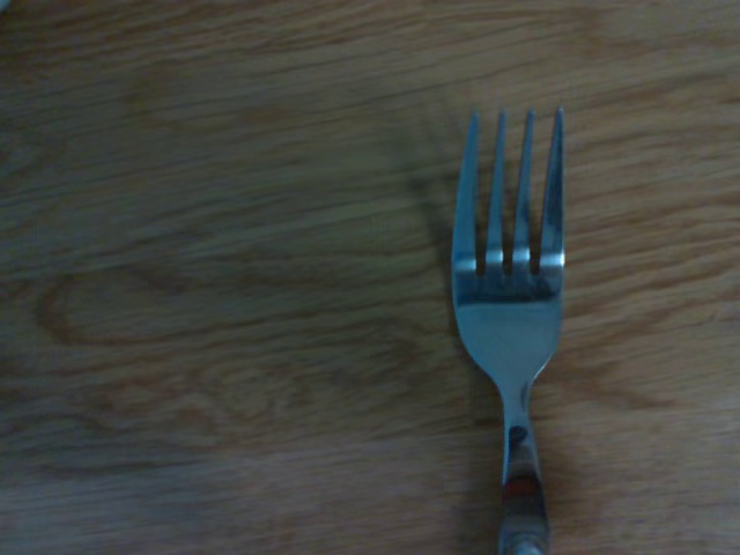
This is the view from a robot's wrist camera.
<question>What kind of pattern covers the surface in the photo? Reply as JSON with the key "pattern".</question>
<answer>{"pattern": "wood grain"}</answer>
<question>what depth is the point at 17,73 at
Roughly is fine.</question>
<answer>Maybe 181 millimetres.</answer>
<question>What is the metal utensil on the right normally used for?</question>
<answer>It is normally used for picking up food and eating it.</answer>
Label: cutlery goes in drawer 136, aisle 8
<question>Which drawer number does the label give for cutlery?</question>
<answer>Drawer 136</answer>
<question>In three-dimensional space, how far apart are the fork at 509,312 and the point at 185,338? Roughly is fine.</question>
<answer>80 millimetres</answer>
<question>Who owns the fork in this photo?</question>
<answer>The photo doesn't show who owns the fork, so I can't tell.</answer>
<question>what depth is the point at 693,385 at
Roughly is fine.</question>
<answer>Approximately 171 millimetres.</answer>
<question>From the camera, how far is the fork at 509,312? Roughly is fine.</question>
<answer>About 166 millimetres from the camera.</answer>
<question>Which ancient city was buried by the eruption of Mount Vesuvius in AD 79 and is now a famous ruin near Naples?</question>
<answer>The city was Pompeii.</answer>
